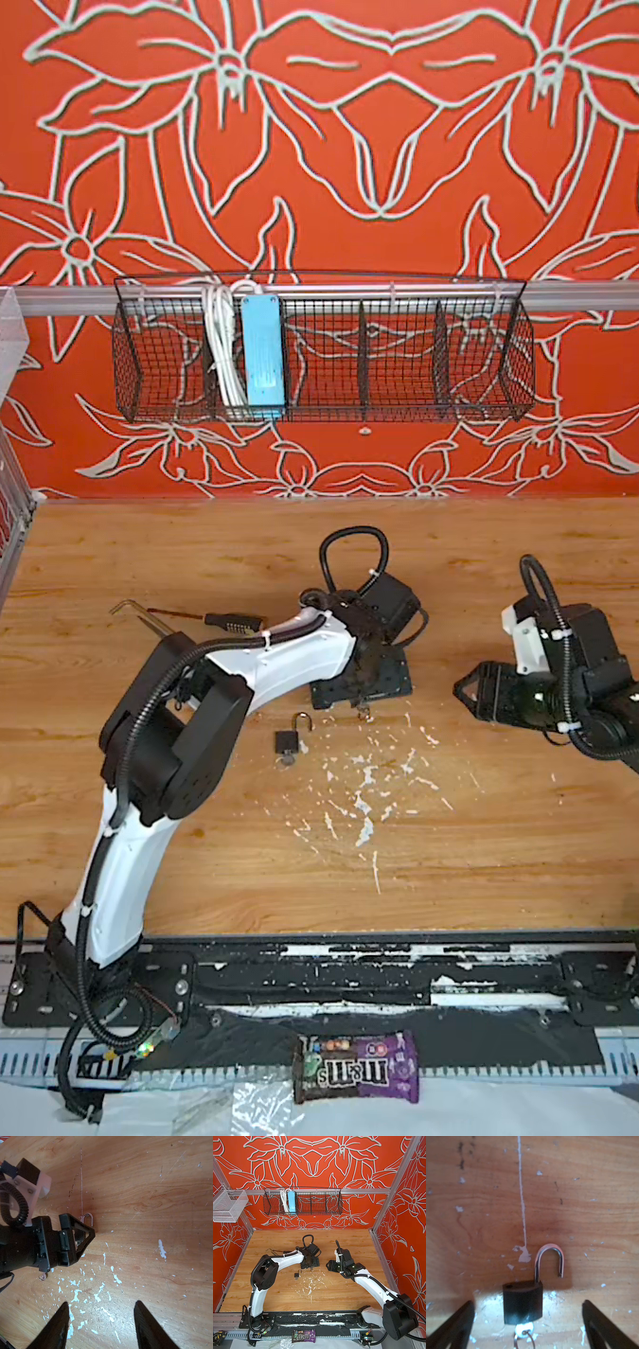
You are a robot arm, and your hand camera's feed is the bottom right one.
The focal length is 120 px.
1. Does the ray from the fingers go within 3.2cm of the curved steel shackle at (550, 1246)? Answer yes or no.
No.
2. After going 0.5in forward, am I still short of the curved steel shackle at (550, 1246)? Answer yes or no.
Yes.
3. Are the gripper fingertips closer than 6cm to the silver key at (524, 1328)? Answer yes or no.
Yes.
